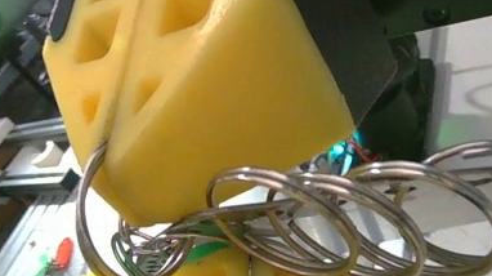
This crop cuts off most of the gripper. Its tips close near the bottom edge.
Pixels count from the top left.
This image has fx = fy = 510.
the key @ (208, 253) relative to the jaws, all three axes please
0.008 metres left, 0.009 metres up and 0.004 metres back
